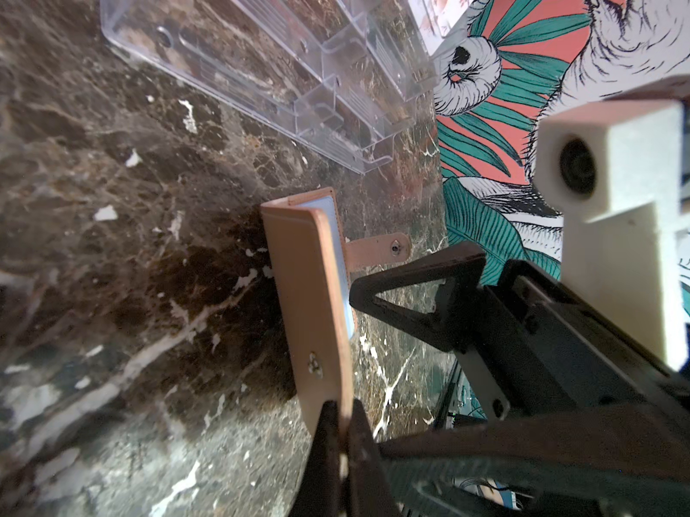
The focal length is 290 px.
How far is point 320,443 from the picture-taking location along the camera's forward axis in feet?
0.24

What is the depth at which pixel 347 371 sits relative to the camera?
0.09 m

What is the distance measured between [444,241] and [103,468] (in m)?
0.60

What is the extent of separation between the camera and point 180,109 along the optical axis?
11.5 cm

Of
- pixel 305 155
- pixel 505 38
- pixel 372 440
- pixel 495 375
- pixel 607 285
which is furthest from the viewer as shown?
pixel 505 38

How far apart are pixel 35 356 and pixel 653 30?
2.859 feet

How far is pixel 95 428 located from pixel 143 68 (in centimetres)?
11.4

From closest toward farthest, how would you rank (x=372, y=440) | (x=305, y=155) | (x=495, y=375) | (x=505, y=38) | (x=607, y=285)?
(x=372, y=440), (x=607, y=285), (x=495, y=375), (x=305, y=155), (x=505, y=38)

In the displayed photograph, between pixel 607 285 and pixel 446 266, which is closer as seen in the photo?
pixel 607 285

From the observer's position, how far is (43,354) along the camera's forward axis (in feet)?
0.26

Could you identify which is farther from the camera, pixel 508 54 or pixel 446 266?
pixel 508 54

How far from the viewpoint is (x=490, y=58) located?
0.64 meters

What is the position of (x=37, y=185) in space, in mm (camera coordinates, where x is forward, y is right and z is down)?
(78, -85, -19)

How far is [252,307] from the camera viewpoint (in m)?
0.14

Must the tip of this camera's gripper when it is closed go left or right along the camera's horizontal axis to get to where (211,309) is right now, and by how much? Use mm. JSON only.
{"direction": "left", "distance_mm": 54}

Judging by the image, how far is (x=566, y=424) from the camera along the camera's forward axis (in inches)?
3.27

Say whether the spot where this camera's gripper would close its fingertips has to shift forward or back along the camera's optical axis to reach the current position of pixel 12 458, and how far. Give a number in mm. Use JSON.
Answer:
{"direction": "back", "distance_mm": 23}

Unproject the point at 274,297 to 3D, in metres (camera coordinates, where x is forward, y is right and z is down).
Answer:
(0.154, -0.038, 0.019)

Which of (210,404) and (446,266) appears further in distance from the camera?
(446,266)

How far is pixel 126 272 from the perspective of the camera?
96mm

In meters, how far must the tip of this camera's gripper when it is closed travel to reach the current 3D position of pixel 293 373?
0.06

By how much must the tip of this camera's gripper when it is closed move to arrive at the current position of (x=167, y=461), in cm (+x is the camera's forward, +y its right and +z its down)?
(0.9, -6.1, 1.9)

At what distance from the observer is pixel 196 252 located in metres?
0.12

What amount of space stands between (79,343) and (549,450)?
0.440 ft

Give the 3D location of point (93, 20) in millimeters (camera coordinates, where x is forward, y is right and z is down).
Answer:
(91, -82, -73)

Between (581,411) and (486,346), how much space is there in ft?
0.27

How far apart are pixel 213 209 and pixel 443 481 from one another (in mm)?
125
